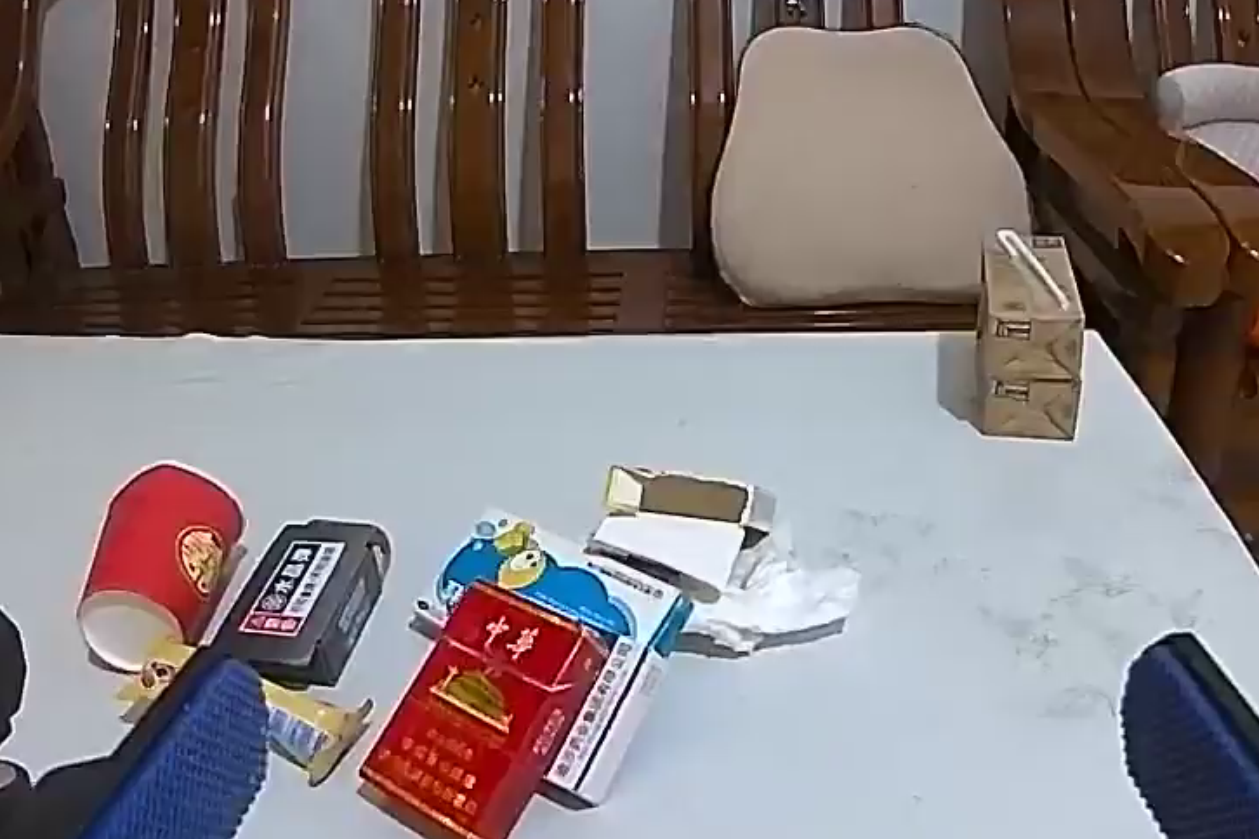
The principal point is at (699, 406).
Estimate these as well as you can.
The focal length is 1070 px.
(1) Tell me the coordinates of the red cigarette pack in the camera's frame of reference, where the axes are x right, y up, z backward, in cm.
Solution: (-7.2, -11.8, -35.4)
